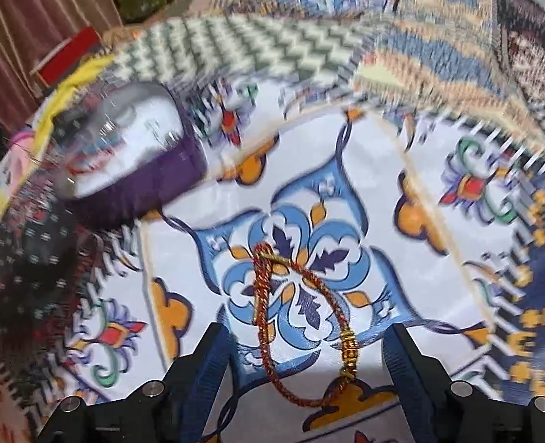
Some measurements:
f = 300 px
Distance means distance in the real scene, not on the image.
> Straight-line distance, the spot at (107, 140) to the spot at (147, 136)? No need to be exact.
Looks like 4 centimeters.
> Straight-line distance, the spot at (140, 181) to the spot at (311, 415)? No need to be exact.
Looks like 14 centimeters.
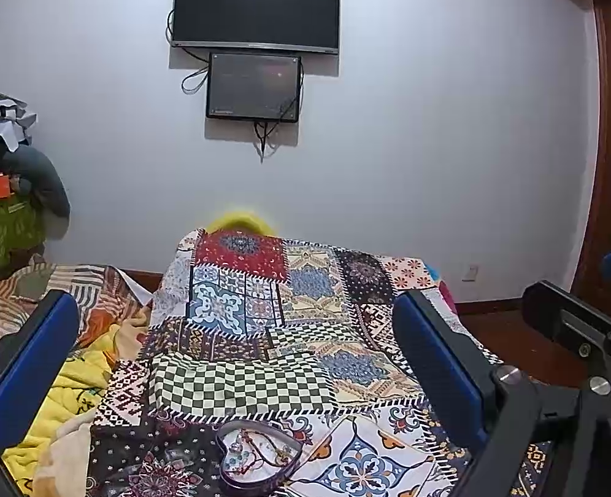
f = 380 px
> Straight-line distance, the spot at (173, 2) to the spot at (89, 242)? No need to be exact.
Looks like 123 centimeters.
> Straight-line distance, the spot at (431, 11) to the spot at (318, 241)? No need to be exact.
Looks like 126 centimeters.
